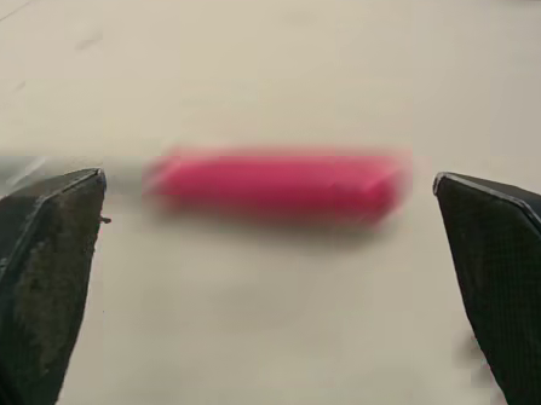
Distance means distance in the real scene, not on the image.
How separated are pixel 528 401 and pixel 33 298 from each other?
73 mm

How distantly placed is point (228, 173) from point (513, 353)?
10.1cm

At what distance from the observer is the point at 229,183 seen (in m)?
0.153

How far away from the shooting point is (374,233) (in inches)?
6.18

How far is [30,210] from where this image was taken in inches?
2.62

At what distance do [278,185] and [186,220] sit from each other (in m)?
0.035

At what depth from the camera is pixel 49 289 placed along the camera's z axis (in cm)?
6.9

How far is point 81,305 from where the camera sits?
0.083 m

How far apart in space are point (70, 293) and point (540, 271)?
7.2 centimetres

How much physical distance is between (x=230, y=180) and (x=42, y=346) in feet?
0.305

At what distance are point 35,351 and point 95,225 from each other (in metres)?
0.035

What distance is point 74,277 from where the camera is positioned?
0.080 meters

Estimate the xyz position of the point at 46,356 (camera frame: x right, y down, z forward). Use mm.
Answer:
(-33, 23, 68)

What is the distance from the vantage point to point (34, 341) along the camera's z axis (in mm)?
64

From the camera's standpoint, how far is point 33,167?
17.8 cm

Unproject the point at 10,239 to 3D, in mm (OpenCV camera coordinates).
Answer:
(-35, 5, 62)

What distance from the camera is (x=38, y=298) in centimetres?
6.5

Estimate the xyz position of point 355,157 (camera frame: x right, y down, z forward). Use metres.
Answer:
(0.030, -0.016, 0.175)
